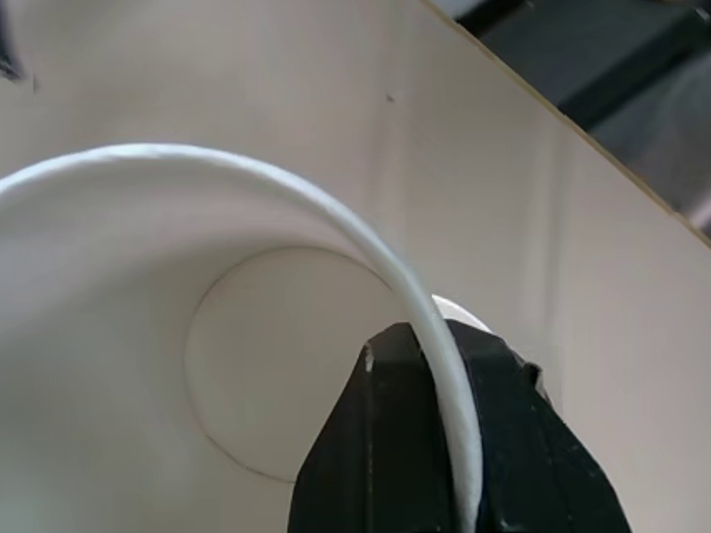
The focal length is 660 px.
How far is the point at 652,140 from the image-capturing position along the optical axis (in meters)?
0.460

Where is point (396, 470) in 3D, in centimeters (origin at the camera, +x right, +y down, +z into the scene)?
(0.4, 1.9, 6.0)

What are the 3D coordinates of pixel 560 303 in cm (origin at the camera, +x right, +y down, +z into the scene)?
(9.0, 1.6, 28.7)

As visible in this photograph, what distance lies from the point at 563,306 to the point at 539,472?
0.237 m

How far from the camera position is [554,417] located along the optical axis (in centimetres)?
6.6

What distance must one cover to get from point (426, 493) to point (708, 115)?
45.4 cm

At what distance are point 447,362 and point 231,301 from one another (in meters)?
0.080

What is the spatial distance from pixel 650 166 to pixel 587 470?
0.452 metres

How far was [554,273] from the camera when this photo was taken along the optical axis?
29.2 centimetres

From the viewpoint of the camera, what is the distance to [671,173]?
0.455 m

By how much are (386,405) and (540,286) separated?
239mm

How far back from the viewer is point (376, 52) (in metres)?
0.358

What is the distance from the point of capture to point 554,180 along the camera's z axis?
12.09 inches

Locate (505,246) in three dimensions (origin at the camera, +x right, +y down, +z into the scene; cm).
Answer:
(6.9, -0.9, 30.2)

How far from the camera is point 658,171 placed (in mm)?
461

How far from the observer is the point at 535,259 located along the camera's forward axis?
11.68 inches

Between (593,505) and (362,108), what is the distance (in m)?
0.309

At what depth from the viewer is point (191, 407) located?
0.138 metres
